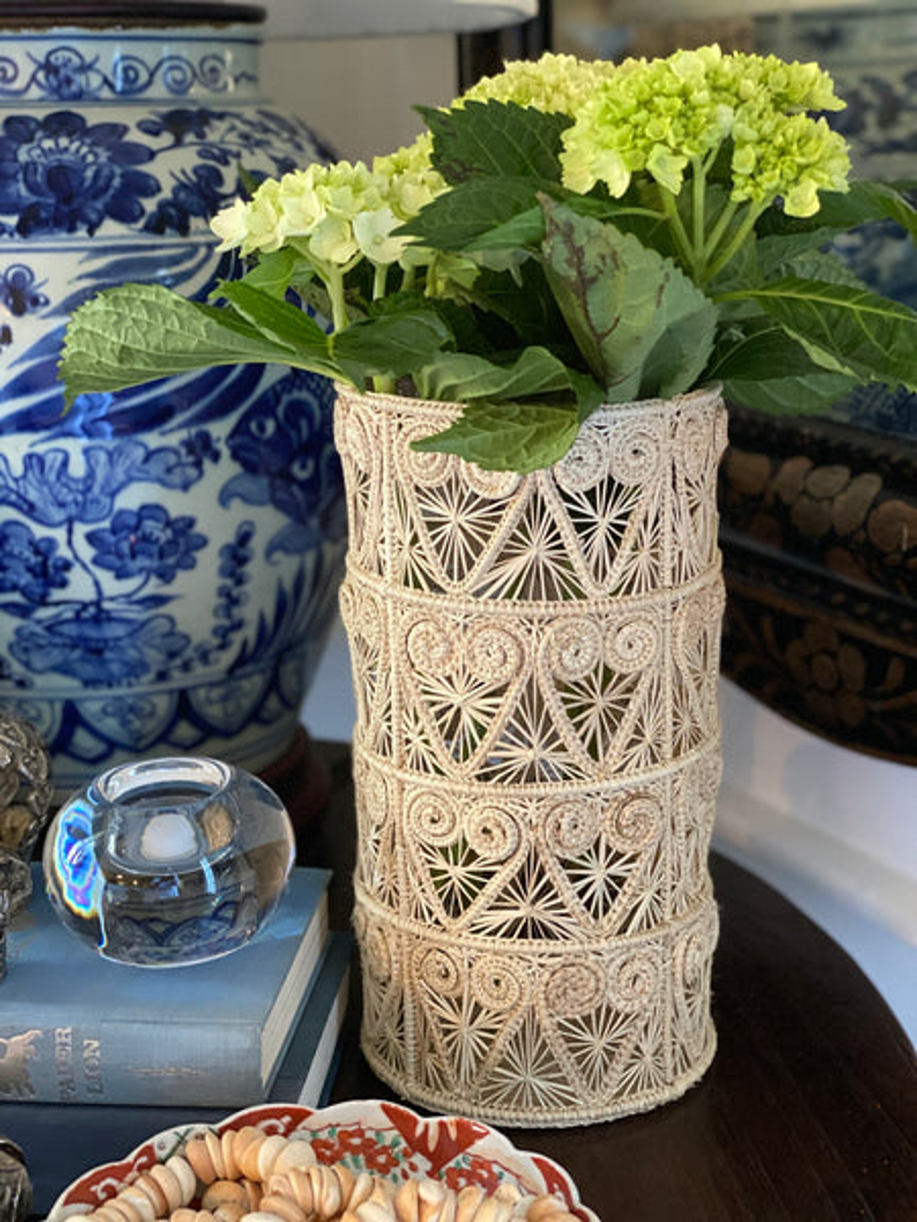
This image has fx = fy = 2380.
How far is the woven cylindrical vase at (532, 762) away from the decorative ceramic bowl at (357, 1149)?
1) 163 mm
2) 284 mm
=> 1) 163 mm
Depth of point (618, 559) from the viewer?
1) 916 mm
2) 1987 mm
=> 1) 916 mm
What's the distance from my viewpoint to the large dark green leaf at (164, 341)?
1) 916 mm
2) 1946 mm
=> 1) 916 mm
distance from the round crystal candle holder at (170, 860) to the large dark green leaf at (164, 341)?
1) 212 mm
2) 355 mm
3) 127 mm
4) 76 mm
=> 1) 212 mm
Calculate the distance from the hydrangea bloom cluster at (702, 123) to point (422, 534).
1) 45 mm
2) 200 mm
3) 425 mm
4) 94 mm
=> 2) 200 mm
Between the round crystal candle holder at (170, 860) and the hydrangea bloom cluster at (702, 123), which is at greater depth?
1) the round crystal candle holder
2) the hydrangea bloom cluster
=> 1) the round crystal candle holder
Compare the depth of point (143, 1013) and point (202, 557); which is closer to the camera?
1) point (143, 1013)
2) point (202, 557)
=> 1) point (143, 1013)
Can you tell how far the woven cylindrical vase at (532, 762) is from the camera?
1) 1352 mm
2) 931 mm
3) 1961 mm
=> 2) 931 mm
